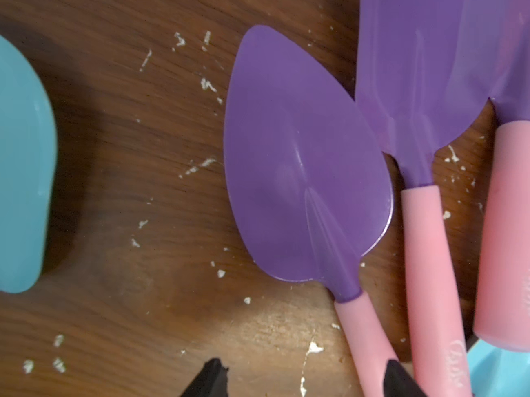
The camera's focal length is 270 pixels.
In the pointing direction, the distance still to close between the jaws and the pointed purple shovel near x=302, y=180 is 5.3 centimeters.
Depth aside, aligning with the pointed purple shovel near x=302, y=180 needs a move of 0.1 centimeters to the right and 4.1 centimeters up.
